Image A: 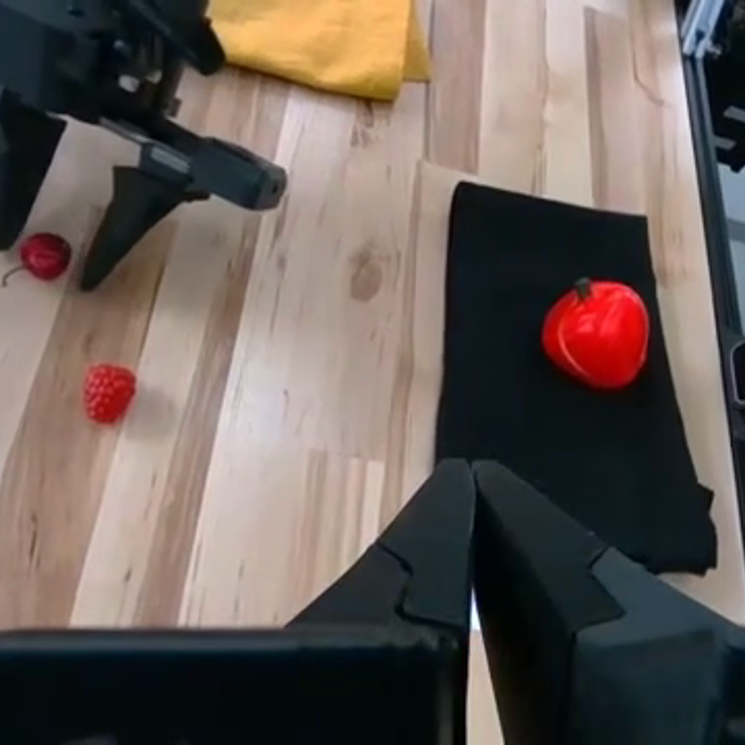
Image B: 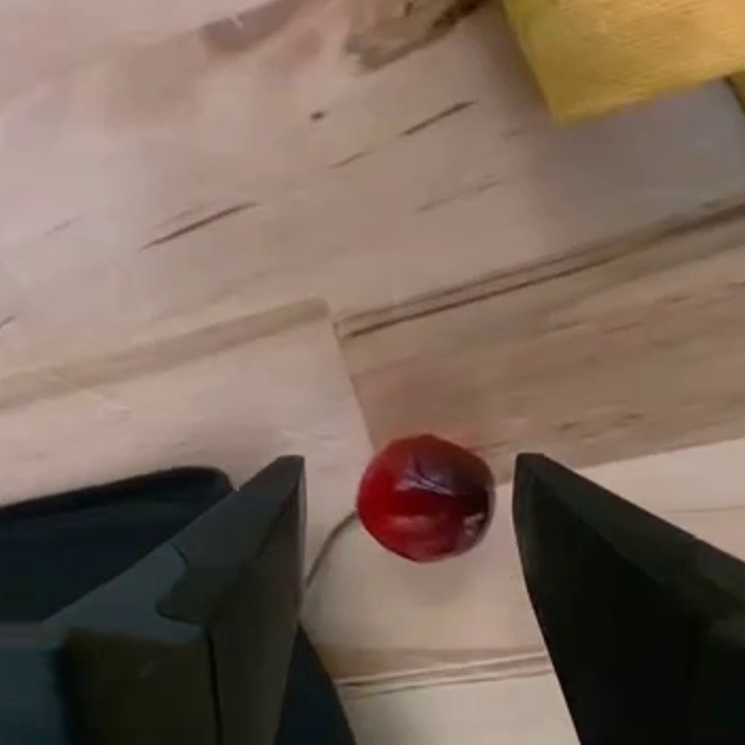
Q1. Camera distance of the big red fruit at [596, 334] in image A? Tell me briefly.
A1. Somewhere near 371 millimetres.

